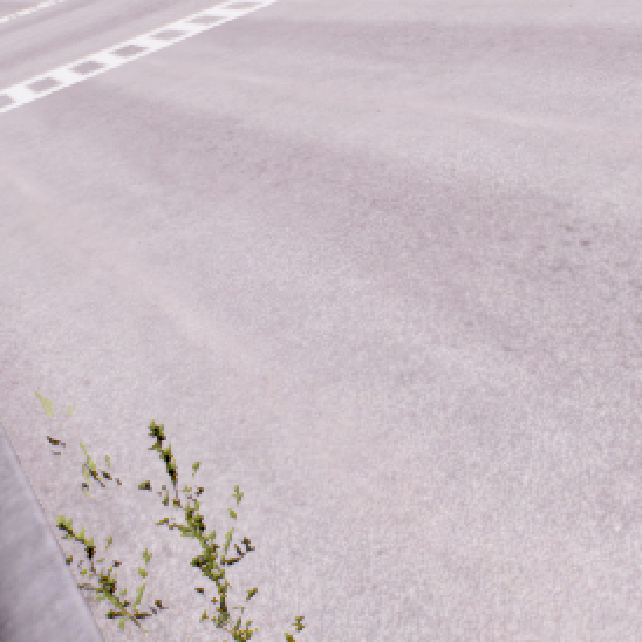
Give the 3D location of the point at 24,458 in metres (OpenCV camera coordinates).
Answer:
(-1.91, 0.82, 5.28)

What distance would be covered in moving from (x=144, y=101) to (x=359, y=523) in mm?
10322

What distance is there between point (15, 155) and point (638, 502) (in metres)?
11.2

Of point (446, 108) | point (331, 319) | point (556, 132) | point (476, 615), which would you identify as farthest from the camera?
point (446, 108)

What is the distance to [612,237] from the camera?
510 centimetres

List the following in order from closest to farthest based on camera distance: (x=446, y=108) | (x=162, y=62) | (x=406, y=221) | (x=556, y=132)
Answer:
(x=406, y=221) → (x=556, y=132) → (x=446, y=108) → (x=162, y=62)

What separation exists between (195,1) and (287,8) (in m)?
6.76

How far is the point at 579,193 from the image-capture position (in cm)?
570

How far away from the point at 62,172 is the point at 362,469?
25.9 ft

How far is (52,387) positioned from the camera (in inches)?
231

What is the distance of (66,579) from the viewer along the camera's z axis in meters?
4.19

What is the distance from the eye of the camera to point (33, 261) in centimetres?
804

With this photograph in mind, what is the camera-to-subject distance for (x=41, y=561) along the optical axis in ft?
14.3

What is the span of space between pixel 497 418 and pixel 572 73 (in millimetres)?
5114

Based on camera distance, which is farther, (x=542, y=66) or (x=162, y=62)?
(x=162, y=62)

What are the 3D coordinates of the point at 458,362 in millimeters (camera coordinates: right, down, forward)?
(831, 204, 4613)

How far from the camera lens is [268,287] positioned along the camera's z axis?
6060 millimetres

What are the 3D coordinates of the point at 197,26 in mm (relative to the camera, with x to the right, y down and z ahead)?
(-3020, -7232, 17430)

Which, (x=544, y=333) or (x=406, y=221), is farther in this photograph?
(x=406, y=221)

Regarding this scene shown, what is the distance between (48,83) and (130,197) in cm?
994

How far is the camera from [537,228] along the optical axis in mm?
5491

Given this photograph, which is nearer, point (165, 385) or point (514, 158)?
point (165, 385)

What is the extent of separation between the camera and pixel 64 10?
30.9 meters
